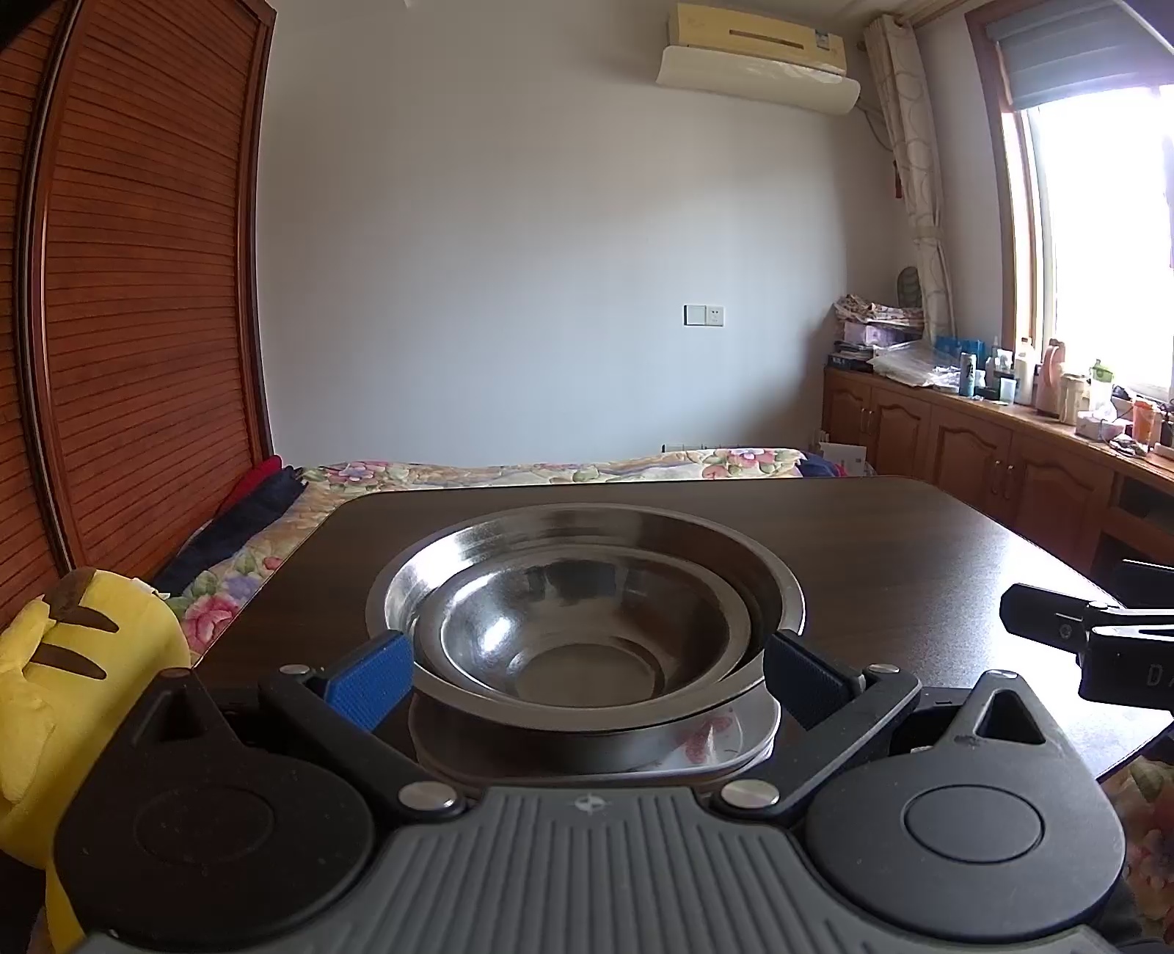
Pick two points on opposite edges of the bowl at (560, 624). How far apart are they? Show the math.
Physical span ≈ 14.0 cm
Opposite edges: (417, 619), (750, 632)
Apparent span = √((750 − 417)² + (632 − 619)²) = 333 px
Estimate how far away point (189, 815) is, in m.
0.05
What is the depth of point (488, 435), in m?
2.25
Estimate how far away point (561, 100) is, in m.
1.79
